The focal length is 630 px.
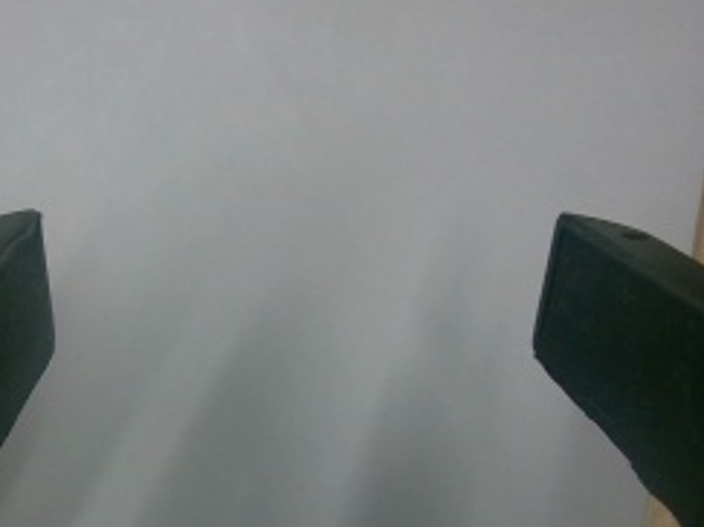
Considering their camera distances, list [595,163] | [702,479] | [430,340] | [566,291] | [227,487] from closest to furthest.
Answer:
[702,479]
[566,291]
[227,487]
[430,340]
[595,163]

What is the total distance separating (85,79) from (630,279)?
15.2 centimetres

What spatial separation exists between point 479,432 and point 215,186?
0.085 meters

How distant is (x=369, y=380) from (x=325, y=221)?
0.042m

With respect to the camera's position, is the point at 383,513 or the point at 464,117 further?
the point at 464,117

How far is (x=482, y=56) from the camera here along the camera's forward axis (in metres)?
0.191

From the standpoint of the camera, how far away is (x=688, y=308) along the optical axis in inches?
3.14

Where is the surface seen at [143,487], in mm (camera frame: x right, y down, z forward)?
(-41, 44, 118)

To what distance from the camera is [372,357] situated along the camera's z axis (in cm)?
13.8

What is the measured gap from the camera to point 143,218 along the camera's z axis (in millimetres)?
150

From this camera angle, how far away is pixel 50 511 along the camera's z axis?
0.373 feet

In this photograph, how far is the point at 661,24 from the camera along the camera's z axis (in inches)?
8.06

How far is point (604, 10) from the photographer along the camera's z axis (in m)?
0.206

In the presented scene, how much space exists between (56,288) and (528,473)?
109 mm

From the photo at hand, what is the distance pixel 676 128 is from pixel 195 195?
12.9cm

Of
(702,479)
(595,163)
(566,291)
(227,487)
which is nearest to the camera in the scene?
(702,479)

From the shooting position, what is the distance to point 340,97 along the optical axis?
17.8 centimetres

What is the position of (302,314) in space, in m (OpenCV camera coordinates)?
(-0.012, 0.011, 0.142)

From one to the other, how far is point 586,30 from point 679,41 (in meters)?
0.026

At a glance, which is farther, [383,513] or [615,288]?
[383,513]

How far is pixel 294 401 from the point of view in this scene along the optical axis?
0.430 ft

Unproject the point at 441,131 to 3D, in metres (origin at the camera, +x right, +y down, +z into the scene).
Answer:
(0.023, -0.035, 0.174)

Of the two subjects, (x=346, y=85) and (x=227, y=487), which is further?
(x=346, y=85)
